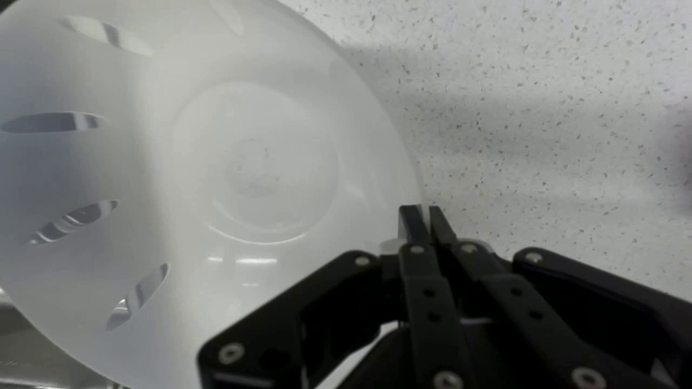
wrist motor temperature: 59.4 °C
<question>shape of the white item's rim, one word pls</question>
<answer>Round</answer>
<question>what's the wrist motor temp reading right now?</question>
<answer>The wrist motor temperature is 59.4 °C.</answer>
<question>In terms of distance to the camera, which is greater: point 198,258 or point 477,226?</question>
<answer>Point 477,226</answer>
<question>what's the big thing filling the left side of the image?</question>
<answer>White plastic bowl with slots</answer>
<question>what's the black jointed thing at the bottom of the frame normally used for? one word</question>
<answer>Gripping</answer>
